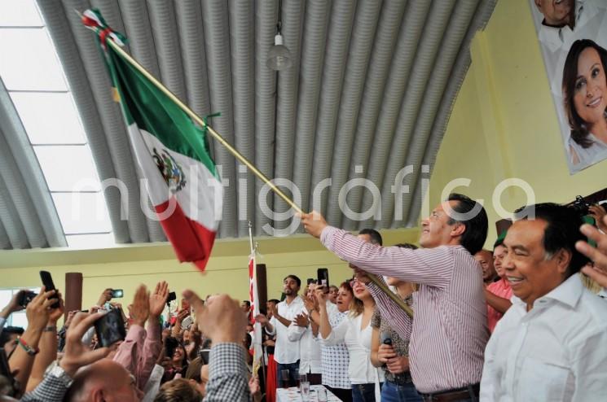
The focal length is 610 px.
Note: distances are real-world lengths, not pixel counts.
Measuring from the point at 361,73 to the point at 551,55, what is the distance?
118 inches

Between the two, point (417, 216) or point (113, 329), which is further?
point (417, 216)

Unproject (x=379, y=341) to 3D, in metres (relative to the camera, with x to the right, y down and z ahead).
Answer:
(0.46, 0.84, 3.64)

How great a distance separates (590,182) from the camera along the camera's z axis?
19.4ft

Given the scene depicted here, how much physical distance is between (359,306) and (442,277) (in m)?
2.18

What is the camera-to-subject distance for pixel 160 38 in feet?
26.6

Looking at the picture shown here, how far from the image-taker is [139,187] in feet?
33.9

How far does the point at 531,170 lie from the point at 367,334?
3.91m

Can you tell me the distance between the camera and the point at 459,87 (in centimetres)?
912

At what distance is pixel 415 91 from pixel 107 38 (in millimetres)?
6535

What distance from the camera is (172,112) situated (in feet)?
10.4

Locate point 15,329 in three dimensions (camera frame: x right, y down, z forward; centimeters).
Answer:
(-130, 58, 274)

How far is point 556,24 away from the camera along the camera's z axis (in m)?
6.14

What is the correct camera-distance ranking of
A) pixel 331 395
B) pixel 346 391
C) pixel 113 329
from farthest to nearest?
pixel 346 391 > pixel 331 395 > pixel 113 329

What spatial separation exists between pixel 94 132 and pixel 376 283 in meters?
7.52

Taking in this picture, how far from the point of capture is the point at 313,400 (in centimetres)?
383

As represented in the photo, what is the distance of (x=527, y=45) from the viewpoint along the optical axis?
6.95 meters

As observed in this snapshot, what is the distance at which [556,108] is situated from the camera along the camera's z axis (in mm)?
6332

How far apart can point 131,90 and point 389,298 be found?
175 centimetres

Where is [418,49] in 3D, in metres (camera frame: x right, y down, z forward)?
(1.63, -2.15, 8.59)

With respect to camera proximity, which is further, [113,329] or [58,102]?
[58,102]

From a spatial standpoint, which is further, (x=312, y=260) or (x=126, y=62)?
(x=312, y=260)

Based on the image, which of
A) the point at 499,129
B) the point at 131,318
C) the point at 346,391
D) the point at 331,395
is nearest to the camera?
the point at 131,318
